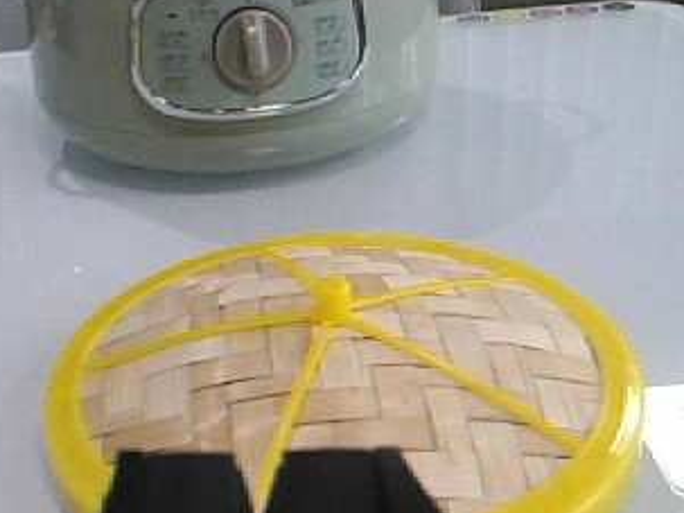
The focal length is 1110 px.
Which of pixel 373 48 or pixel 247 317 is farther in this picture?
pixel 373 48

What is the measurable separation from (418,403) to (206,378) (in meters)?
0.075

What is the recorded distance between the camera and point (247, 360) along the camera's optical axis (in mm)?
398

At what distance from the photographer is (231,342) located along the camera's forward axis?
0.408 metres

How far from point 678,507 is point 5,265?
0.329 m

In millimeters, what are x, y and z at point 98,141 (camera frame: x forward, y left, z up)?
(606, 135, 64)

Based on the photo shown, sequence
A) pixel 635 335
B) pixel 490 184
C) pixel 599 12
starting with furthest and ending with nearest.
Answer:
1. pixel 599 12
2. pixel 490 184
3. pixel 635 335

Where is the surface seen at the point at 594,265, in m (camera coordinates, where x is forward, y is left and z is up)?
(0.528, -0.116, -0.004)

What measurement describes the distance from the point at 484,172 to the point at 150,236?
189 mm

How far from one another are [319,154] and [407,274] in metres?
0.169

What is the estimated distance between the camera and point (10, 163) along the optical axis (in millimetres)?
656

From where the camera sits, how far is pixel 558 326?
436 millimetres

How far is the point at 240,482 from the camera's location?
0.109 metres

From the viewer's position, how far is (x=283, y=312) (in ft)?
1.383

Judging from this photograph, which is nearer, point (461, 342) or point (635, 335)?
point (461, 342)

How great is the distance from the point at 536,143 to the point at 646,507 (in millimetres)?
312

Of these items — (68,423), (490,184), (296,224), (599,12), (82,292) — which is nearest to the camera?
(68,423)

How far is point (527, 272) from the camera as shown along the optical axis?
1.576 feet

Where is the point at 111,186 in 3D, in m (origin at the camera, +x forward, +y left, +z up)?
(0.621, 0.130, 0.040)

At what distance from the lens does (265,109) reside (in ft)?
1.868

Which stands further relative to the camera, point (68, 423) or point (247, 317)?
point (247, 317)

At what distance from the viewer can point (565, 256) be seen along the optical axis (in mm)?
537

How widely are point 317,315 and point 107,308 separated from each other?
10.5 centimetres
